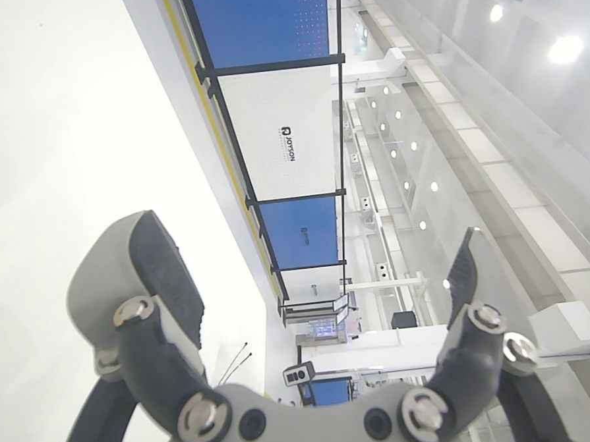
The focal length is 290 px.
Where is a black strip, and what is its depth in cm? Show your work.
Location: (339, 56)
Endpoints: (203, 74), (345, 57)
Apparent size = sqrt((345 - 203)^2 + (74 - 57)^2) = 143 px
Physical size ≈ 89.4 cm
Distance from the camera = focal length * physical size / apparent size = 290 * 89.4 / 143 = 181.3 cm
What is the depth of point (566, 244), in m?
3.624
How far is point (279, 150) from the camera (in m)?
2.177
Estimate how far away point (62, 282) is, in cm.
23.3
